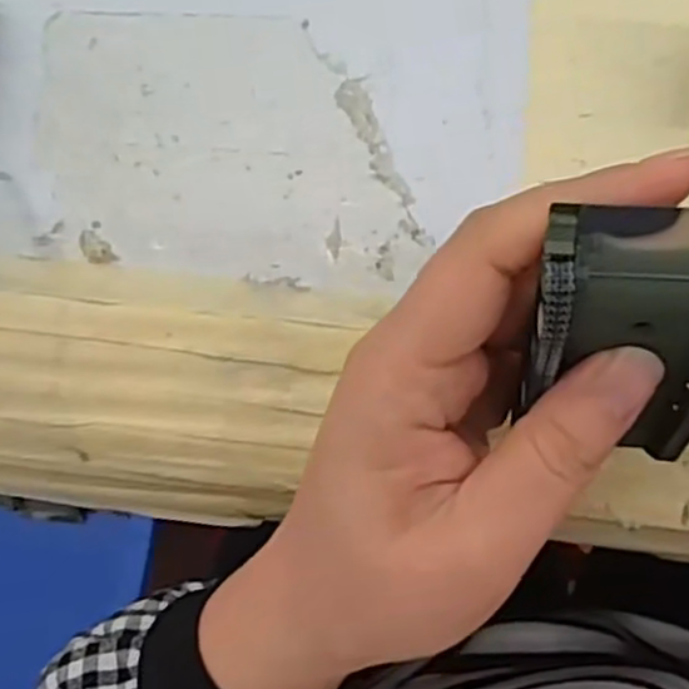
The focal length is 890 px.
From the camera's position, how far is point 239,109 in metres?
0.293

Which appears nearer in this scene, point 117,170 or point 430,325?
point 430,325

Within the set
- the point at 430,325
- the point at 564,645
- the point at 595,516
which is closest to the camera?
the point at 430,325

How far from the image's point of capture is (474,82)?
0.281 meters

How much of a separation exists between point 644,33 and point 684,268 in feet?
0.449

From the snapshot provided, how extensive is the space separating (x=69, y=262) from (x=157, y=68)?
7.1 cm

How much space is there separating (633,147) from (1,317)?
210 millimetres

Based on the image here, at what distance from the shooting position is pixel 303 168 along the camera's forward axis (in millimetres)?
289

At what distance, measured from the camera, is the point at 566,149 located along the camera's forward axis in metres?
0.275

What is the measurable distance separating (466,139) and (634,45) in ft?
0.201

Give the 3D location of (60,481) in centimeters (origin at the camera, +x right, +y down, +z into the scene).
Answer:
(-9.1, 4.4, 29.7)

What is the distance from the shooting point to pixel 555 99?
27.7 cm

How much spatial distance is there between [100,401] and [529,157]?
6.17 inches

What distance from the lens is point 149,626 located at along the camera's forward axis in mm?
275

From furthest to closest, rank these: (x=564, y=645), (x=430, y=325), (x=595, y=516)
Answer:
(x=564, y=645)
(x=595, y=516)
(x=430, y=325)

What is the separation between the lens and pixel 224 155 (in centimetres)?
29.3

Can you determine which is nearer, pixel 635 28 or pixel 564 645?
pixel 635 28

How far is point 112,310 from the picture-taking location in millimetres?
291

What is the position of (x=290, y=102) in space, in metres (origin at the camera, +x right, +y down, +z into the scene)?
(-0.018, -0.080, 0.291)

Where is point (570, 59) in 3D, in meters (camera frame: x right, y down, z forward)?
(0.073, -0.092, 0.277)

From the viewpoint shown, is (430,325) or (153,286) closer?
(430,325)

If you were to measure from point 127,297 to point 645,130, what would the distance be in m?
0.175

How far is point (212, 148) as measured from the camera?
0.294 meters
